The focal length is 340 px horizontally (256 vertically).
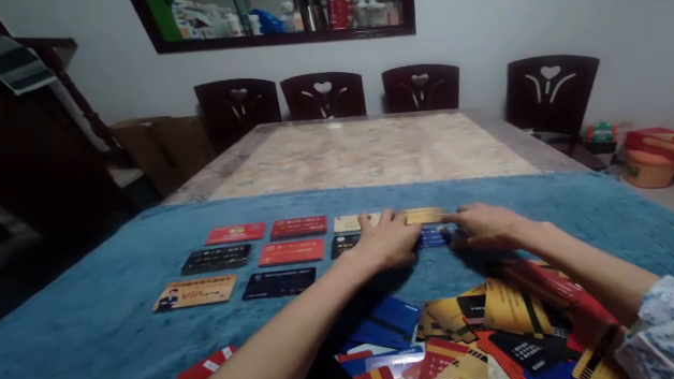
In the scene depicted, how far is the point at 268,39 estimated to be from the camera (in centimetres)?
178.9

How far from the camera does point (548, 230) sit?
0.323m

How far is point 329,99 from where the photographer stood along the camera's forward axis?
70.30 inches

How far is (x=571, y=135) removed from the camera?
1618 millimetres

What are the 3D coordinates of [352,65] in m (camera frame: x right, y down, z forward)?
(0.084, -0.861, 1.774)

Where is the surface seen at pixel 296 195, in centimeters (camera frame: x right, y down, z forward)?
(-8.0, 1.7, 70.8)

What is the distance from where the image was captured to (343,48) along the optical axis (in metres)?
1.793

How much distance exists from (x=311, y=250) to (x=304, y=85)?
1.533 meters

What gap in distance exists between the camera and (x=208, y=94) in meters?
1.967

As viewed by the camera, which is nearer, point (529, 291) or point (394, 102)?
point (529, 291)

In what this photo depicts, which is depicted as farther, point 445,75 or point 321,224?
point 445,75

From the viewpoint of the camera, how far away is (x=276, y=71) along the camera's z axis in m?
1.868

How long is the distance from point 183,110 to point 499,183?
2012 millimetres

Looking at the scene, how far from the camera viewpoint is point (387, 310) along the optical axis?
366 millimetres

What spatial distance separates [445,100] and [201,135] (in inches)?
57.72

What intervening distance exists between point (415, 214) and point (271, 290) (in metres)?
0.262

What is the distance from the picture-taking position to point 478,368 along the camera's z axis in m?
0.274

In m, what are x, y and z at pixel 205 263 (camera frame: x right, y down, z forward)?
(-0.183, 0.140, 0.513)

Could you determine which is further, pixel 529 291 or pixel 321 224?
pixel 321 224

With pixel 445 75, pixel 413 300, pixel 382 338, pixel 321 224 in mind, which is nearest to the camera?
pixel 382 338

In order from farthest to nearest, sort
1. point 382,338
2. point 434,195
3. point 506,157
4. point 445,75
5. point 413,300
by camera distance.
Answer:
point 445,75 > point 506,157 > point 434,195 > point 413,300 > point 382,338

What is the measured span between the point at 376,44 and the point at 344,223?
5.373 feet

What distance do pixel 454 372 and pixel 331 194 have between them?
47.4 centimetres
